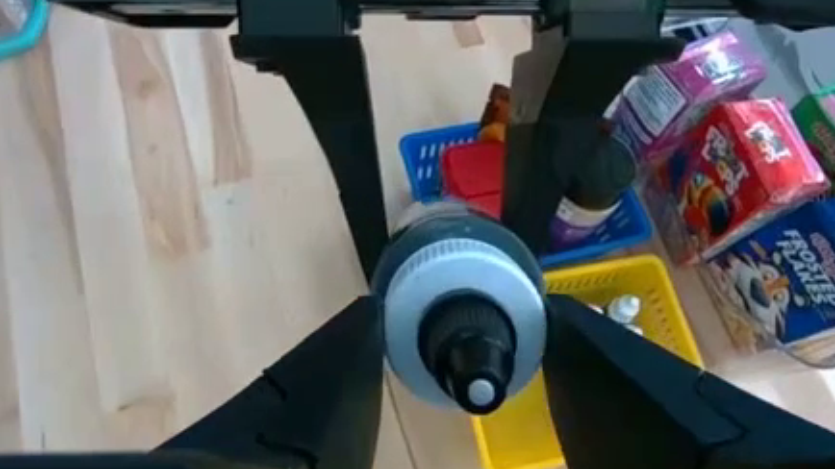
<question>gripper aperture needed for the cap? Use a full sentence.</question>
<answer>To grasp the cap, the gripper must open about 0.5 in.</answer>
<question>How far back from the lens is the cap? Use a full sentence.</question>
<answer>The camera is separated from the cap by 3.7 in.</answer>
